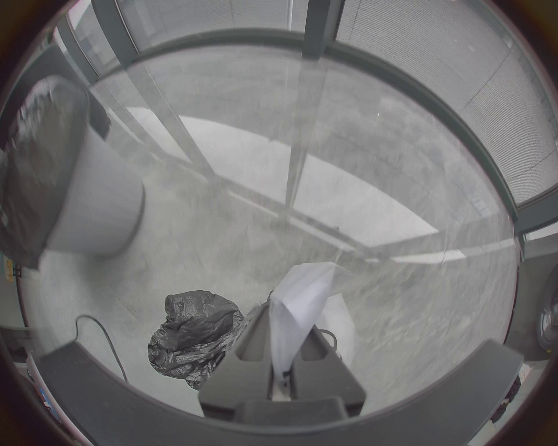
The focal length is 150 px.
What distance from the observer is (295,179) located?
0.236 metres

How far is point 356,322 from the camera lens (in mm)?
187

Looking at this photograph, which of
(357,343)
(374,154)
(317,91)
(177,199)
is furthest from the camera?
(317,91)

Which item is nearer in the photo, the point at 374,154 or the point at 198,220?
the point at 198,220

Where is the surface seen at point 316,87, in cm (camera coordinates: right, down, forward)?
(9.6, -35.0, 30.0)

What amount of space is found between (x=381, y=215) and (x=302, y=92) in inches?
13.11

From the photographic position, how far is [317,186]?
0.234 metres

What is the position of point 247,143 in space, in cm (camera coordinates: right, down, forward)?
(-5.8, -14.5, 24.9)

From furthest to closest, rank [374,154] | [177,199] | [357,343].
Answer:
[374,154], [177,199], [357,343]

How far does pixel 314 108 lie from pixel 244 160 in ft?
0.672

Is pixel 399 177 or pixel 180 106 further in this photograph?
pixel 180 106

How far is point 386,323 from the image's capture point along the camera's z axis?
185mm

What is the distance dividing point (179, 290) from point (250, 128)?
12.17 inches

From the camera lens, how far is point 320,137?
258 millimetres

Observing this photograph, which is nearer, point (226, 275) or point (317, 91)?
point (226, 275)

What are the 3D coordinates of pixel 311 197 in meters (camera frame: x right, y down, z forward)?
(0.049, -0.039, 0.229)

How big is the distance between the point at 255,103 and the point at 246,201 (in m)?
0.239

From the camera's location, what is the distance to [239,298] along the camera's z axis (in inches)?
7.62

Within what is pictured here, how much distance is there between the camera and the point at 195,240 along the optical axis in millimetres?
209

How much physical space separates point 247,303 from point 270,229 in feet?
0.362

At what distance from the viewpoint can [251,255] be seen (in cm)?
20.7

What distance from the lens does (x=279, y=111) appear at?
0.271m

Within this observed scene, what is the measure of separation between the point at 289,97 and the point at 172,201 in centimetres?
33.2
